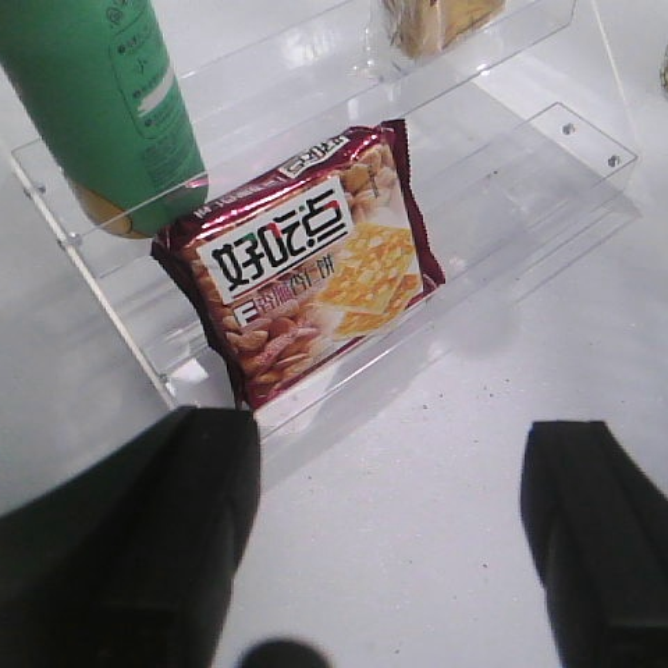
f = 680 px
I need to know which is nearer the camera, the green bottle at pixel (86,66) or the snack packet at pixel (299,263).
The green bottle.
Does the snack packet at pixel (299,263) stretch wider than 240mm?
No.
